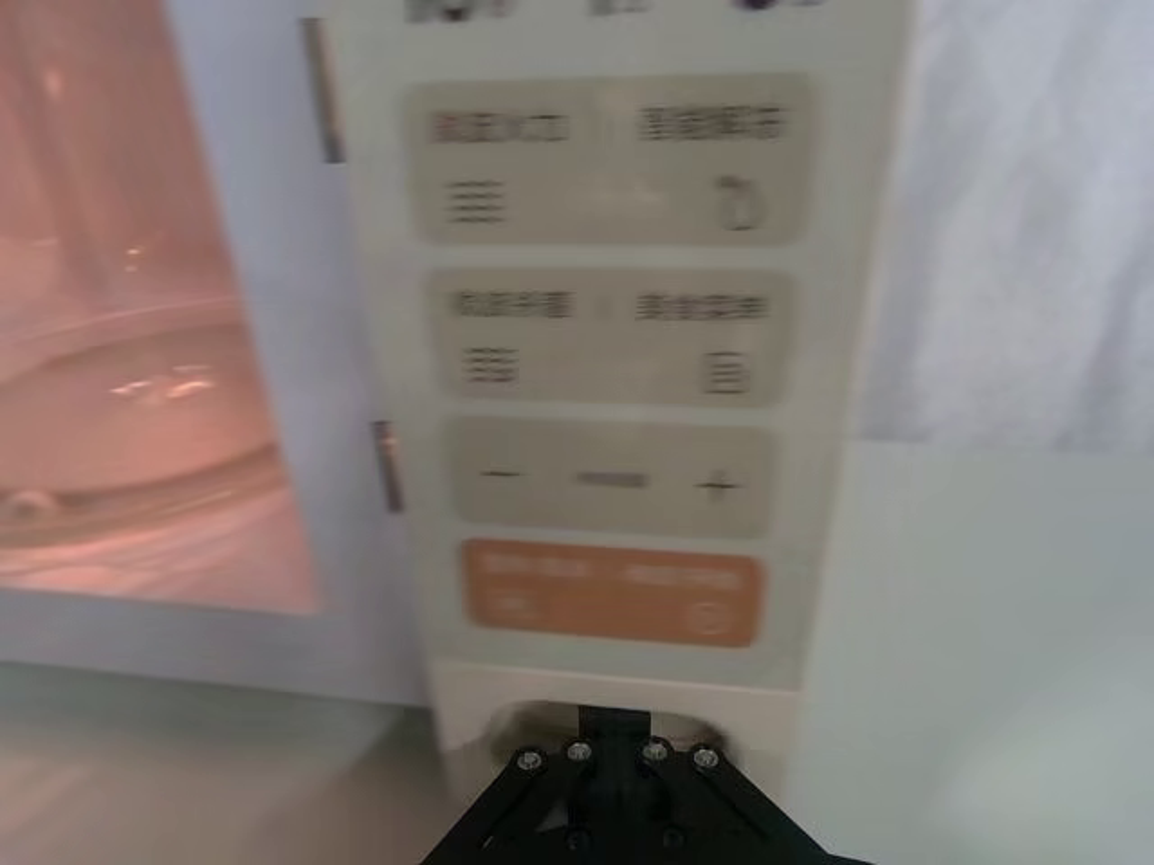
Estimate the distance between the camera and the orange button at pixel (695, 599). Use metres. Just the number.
0.136
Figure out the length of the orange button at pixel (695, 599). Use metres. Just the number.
0.058
